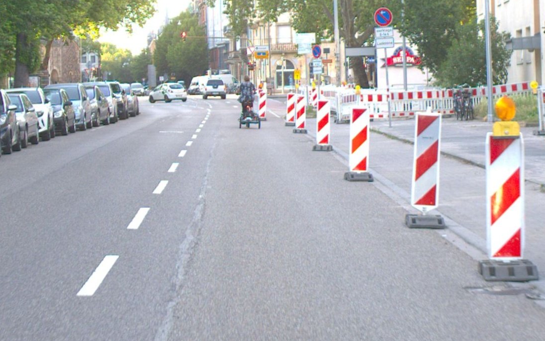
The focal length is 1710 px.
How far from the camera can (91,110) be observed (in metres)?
56.6

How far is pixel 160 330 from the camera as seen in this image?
1098cm

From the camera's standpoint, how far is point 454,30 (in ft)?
249

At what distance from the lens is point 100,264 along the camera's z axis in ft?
48.2

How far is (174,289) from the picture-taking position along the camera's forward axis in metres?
13.1

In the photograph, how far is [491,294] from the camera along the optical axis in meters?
13.1

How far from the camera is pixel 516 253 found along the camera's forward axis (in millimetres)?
14162

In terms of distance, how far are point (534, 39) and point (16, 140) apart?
29.2m

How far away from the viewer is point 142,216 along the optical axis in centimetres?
1988

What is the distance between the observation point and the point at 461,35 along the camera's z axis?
77.5 meters

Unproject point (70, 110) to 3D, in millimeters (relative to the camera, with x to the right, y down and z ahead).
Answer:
(-6209, -1827, 52310)

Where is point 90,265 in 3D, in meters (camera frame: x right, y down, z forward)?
(-1.55, 0.81, 14.57)

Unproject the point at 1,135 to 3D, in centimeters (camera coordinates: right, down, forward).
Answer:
(-555, -70, 3484)
